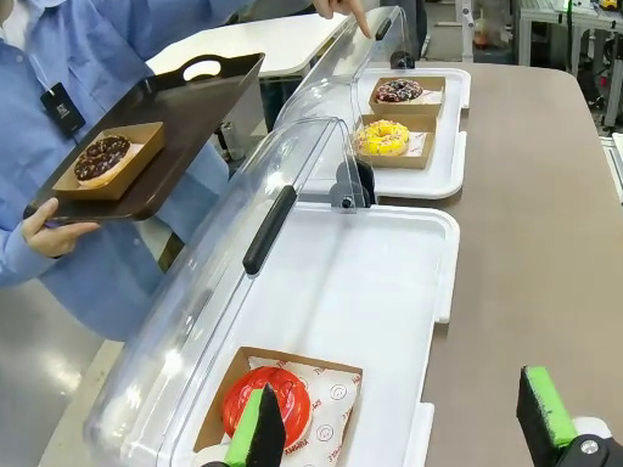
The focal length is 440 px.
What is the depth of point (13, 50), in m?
0.38
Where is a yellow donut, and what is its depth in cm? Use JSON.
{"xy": [382, 138], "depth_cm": 72.1}
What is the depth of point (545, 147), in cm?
71.0
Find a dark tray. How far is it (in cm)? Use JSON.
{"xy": [147, 100], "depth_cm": 56.1}
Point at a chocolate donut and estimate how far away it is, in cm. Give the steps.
Pixel: (402, 89)
Edge pixels: (377, 90), (422, 90)
Span in the image = 422 − 377 = 45 px
Physical span ≈ 8.9 cm
Distance from the camera = focal length × physical span ÷ span in the image = 440 × 8.9 ÷ 45 = 87.0 cm
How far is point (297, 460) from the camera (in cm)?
40.0
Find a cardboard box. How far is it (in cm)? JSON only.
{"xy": [431, 83], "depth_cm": 87.3}
